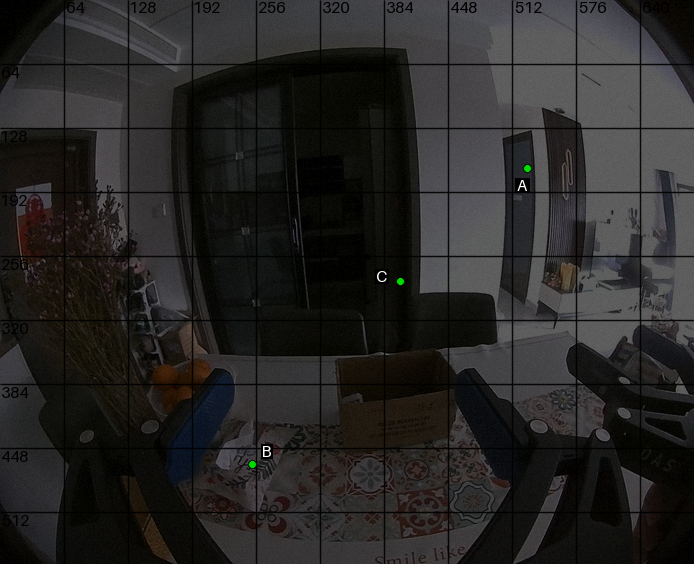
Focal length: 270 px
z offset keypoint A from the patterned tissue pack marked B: 6.9 feet
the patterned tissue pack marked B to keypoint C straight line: 5.3 feet
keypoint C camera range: 6.1 feet
